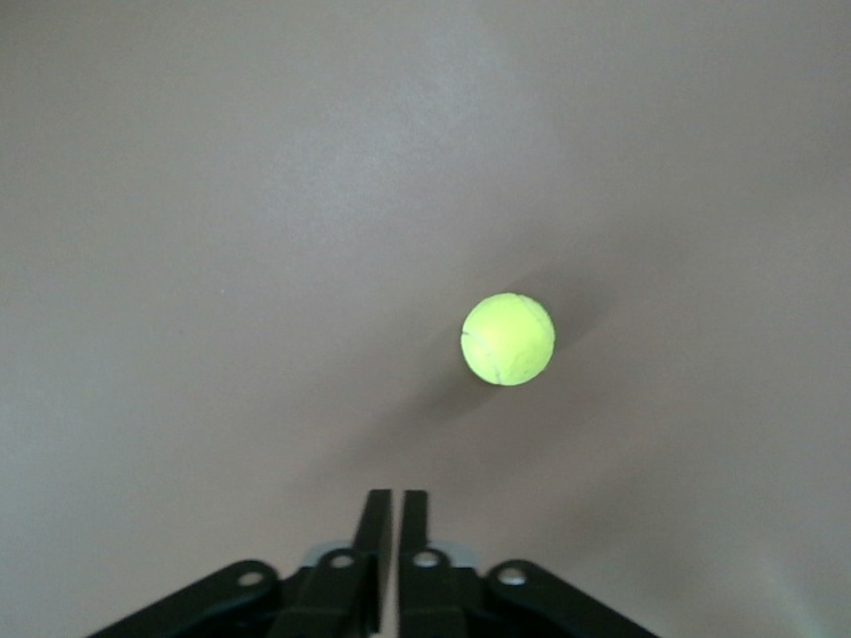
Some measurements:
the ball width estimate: 66 mm
